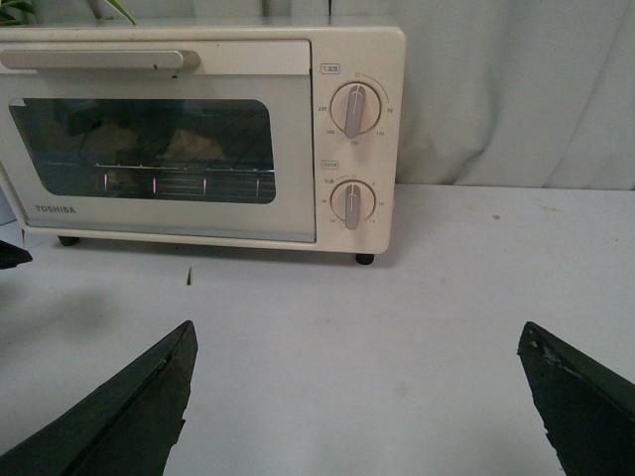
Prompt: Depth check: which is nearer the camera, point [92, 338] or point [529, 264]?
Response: Point [92, 338]

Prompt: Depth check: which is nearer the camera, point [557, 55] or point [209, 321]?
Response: Point [209, 321]

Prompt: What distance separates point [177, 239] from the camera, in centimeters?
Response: About 36.2 centimetres

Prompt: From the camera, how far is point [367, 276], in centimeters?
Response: About 36.3 centimetres

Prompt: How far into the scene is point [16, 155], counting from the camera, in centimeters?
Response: About 34.6 centimetres

